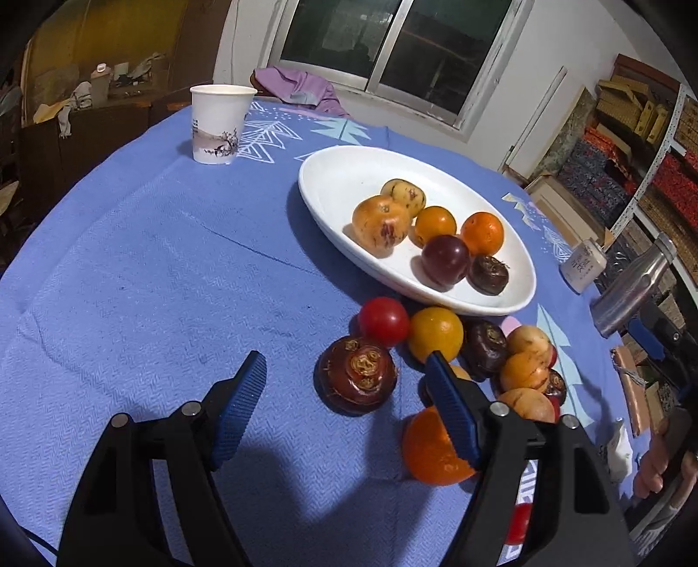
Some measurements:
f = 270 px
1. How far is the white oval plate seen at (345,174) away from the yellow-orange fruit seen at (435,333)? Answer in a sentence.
It's about 20.5 centimetres.
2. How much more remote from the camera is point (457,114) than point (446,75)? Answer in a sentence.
Point (457,114) is 16.5 centimetres farther back.
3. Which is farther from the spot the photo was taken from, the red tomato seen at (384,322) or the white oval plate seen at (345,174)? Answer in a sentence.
That's the white oval plate.
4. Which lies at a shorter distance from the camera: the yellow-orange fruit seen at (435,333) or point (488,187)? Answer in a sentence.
It looks like the yellow-orange fruit seen at (435,333) is nearer.
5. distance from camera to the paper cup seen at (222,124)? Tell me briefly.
21.2 centimetres, roughly.
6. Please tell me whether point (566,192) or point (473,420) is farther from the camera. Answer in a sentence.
That would be point (566,192).
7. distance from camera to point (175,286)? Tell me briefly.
Roughly 14.2 centimetres from the viewpoint.
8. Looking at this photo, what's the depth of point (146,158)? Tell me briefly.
Maybe 21.5 centimetres.
